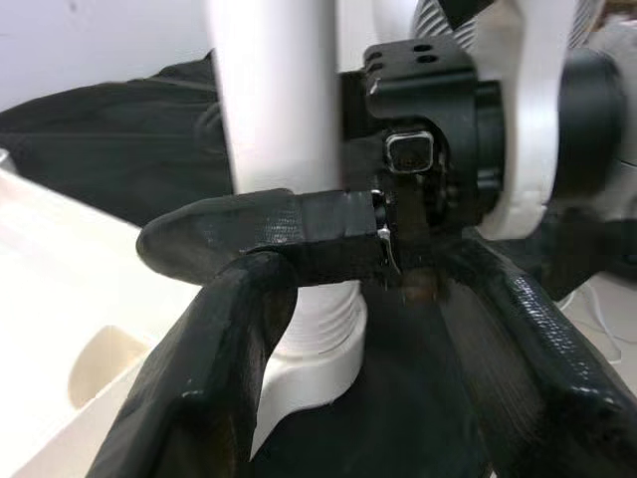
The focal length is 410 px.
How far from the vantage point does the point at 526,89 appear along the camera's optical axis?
9.6 centimetres

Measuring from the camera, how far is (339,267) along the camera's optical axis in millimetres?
104

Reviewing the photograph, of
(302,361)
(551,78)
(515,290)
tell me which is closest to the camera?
(515,290)

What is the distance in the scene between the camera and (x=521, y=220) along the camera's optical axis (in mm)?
108

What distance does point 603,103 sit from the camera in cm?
10.4

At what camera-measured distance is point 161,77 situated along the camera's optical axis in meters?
0.59

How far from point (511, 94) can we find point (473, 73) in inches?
0.42

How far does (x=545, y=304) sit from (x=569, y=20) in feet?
0.22

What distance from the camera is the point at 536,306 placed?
2.56 inches

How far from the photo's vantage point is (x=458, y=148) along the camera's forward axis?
0.340ft

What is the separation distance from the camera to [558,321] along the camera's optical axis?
63 millimetres

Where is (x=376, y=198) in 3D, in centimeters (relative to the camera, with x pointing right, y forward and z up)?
(1.4, 10.5, 1.0)

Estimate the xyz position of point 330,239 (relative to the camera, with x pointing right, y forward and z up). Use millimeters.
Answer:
(2, 100, 0)

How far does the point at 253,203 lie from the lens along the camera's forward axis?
0.344 feet

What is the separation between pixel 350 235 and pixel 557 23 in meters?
0.07

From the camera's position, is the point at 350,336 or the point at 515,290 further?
the point at 350,336

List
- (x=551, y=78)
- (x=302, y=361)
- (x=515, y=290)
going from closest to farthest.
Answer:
1. (x=515, y=290)
2. (x=551, y=78)
3. (x=302, y=361)

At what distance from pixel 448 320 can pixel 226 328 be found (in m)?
0.05

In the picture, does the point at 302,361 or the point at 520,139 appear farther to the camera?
the point at 302,361

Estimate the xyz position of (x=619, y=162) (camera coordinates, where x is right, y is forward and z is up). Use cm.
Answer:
(8.0, 10.8, 2.0)

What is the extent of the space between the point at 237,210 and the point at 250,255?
0.059 feet

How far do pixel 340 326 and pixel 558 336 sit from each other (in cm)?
14.5
